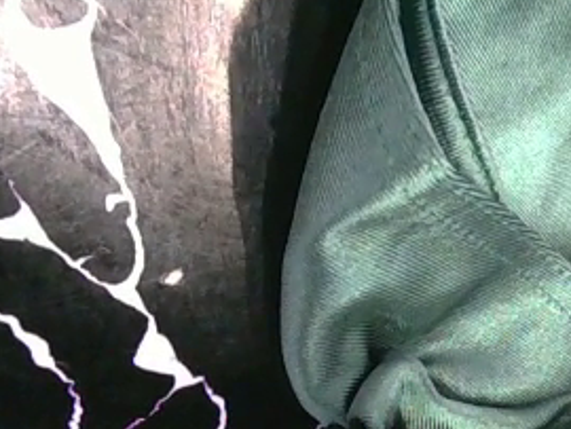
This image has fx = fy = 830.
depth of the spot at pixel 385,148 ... 0.126 meters
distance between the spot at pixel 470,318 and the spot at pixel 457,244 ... 0.016 meters
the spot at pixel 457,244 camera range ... 0.142 meters
